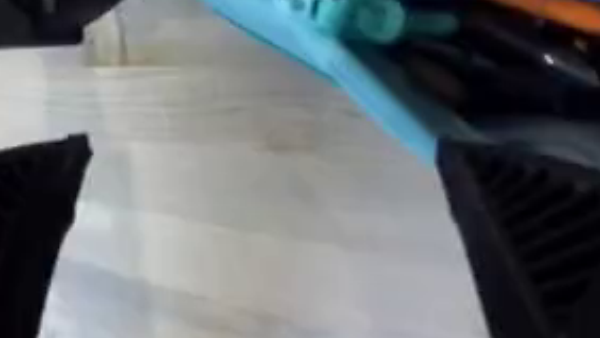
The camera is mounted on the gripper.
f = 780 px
Prompt: How far is the point at column 345, row 60 from where the picture was taken (mm)? Use a full sentence.
Response: The point at column 345, row 60 is at a depth of 259 mm.

Prompt: how far away is the point at column 54, row 290 from the camera in this shot
Answer in mm. Use a full sentence.
Response: The camera sees the point at column 54, row 290 at a depth of 567 mm.

Prompt: distance from camera to the point at column 562, row 186 (mm)? Use a full sentence.
Response: Judging by eye, the point at column 562, row 186 is 157 mm from the camera.

Prompt: depth of the point at column 469, row 166
Answer in mm. Use a full sentence.
Response: The camera sees the point at column 469, row 166 at a depth of 168 mm.

